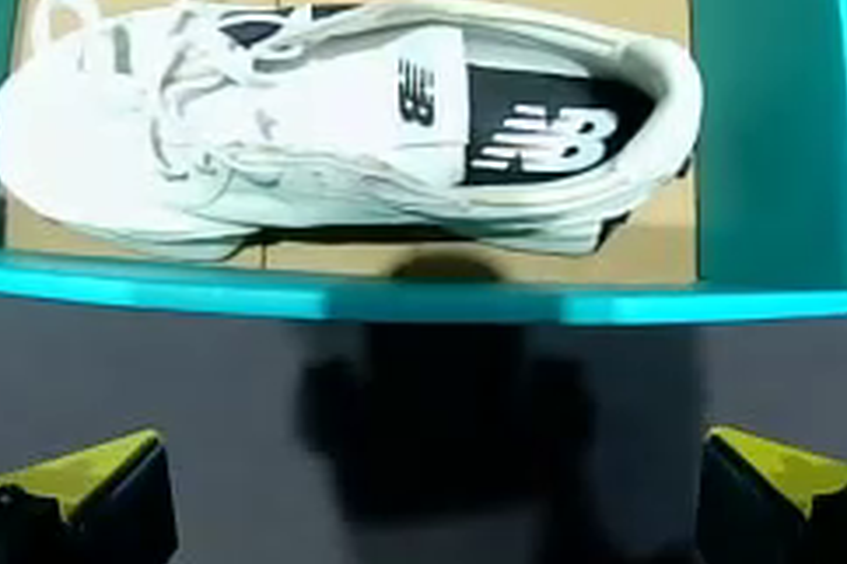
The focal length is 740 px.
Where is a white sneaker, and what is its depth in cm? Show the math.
Pixel: (190, 127)
Endpoints: (341, 224), (349, 7)
Apparent span = sqrt((349 - 341)^2 + (224 - 7)^2) = 217 px
Physical span: about 7.5 cm
Distance from the camera = focal length * physical span / apparent span = 740 * 7.5 / 217 = 25.6 cm
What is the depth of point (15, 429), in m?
0.32
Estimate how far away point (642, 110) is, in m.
0.30
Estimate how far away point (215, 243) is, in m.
0.30
